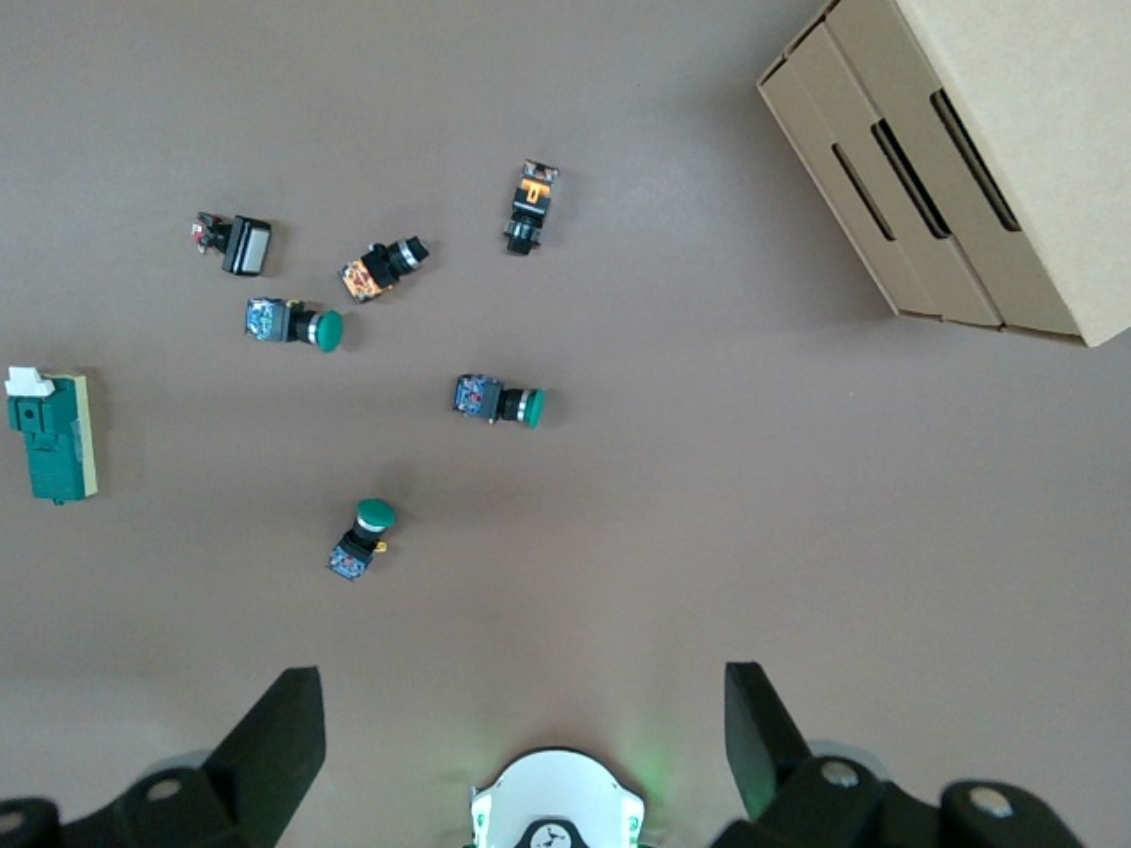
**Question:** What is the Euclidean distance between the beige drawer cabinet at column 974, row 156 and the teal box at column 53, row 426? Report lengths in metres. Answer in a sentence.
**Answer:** It comes to 0.759 metres.

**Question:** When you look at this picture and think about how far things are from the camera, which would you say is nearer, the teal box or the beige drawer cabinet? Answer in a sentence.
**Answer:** The beige drawer cabinet is closest.

